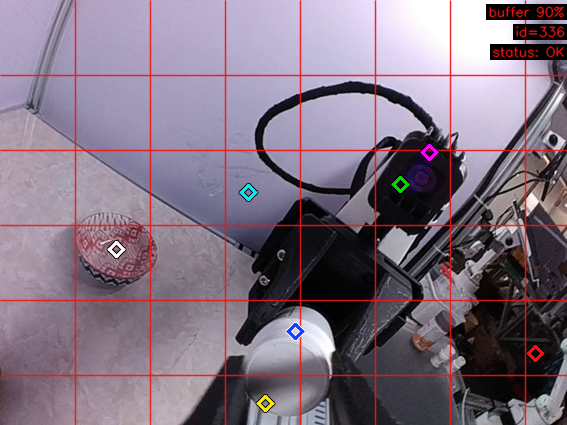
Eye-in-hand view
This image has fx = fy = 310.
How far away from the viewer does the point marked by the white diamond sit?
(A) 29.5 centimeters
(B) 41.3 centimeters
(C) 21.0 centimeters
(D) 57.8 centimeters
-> (B) 41.3 centimeters
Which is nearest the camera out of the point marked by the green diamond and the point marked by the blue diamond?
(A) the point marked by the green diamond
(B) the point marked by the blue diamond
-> (B) the point marked by the blue diamond
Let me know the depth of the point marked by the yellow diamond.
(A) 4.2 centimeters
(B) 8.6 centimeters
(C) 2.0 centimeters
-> (B) 8.6 centimeters
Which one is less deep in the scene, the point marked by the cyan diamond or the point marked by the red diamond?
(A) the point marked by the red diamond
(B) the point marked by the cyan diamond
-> (B) the point marked by the cyan diamond
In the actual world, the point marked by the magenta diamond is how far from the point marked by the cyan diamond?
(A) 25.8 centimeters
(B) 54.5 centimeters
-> (B) 54.5 centimeters
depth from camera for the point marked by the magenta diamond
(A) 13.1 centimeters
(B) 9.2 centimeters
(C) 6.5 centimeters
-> (A) 13.1 centimeters
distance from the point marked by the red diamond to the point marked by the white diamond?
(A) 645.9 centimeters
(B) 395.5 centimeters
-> (B) 395.5 centimeters
